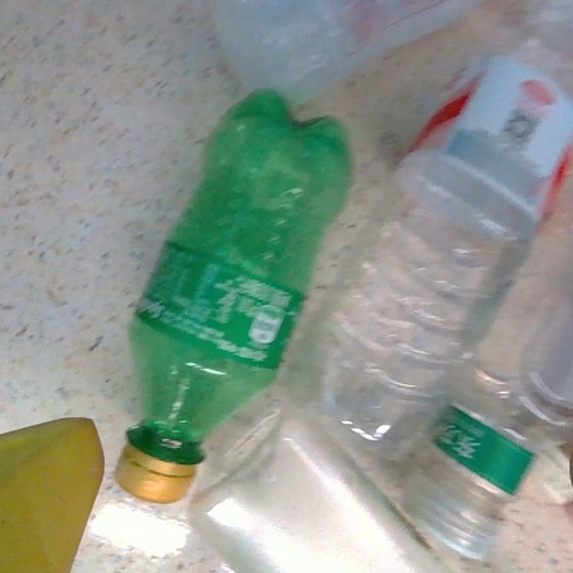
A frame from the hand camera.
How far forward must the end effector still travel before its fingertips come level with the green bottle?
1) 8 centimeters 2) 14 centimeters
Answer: 1)
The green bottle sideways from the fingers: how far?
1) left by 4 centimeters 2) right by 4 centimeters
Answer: 1)
